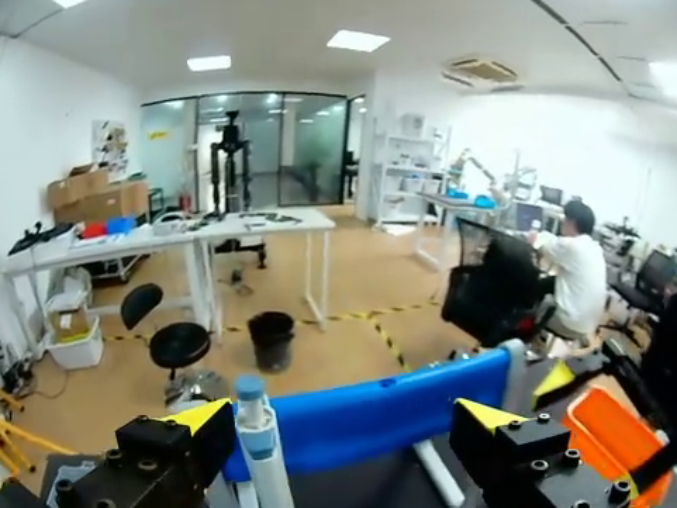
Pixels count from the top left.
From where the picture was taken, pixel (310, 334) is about 6.4 ft away.
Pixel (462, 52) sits 9.0 ft from the camera.
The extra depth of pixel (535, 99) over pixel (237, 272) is 2.1 ft.
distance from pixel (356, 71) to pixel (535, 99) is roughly 9.5 ft
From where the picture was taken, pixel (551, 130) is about 14.8 ft away.
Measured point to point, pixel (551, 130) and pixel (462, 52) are 10.8 ft apart.
